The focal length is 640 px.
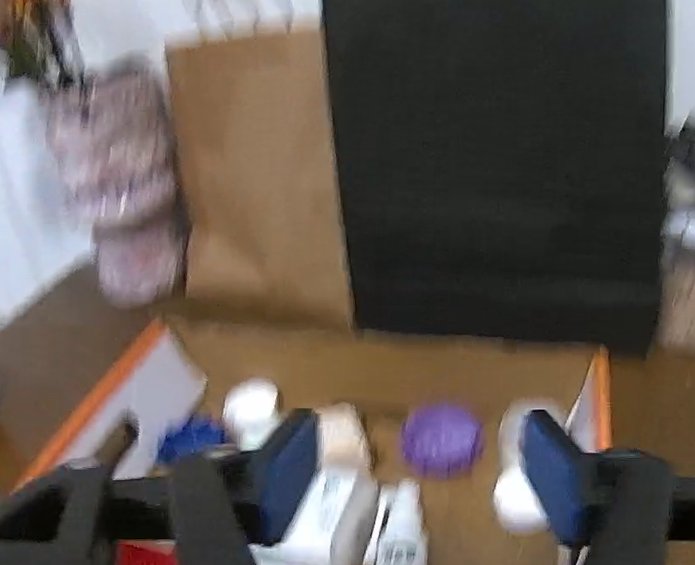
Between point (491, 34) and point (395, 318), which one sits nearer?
point (491, 34)

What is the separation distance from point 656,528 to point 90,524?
0.073m

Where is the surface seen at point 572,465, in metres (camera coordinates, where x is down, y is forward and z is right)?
(0.029, 0.092, 0.034)

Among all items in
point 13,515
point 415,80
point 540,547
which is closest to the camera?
point 13,515

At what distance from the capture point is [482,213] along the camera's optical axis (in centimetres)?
47.0

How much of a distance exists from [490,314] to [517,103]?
0.175 m

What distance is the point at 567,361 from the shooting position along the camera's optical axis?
1.300 feet

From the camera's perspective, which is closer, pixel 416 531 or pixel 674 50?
pixel 416 531

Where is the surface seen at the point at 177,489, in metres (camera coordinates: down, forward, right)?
(0.029, 0.085, -0.024)

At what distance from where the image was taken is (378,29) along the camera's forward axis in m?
0.434

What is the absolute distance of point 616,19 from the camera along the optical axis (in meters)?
0.359

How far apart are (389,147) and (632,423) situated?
0.273 meters

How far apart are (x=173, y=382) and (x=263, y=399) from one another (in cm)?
7.3

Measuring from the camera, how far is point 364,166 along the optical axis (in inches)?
19.38

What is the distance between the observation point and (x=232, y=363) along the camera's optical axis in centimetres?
49.9

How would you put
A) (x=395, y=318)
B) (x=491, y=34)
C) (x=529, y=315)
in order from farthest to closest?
(x=395, y=318) > (x=529, y=315) > (x=491, y=34)

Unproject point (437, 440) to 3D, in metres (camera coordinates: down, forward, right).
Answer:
(0.105, 0.410, 0.058)

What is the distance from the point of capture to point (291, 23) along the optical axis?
51.1 cm

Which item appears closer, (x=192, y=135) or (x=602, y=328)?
(x=602, y=328)

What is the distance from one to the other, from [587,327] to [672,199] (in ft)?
0.407

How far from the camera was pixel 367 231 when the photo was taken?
52.0 cm

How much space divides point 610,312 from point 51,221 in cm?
74.9

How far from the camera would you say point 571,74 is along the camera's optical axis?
39.1 centimetres
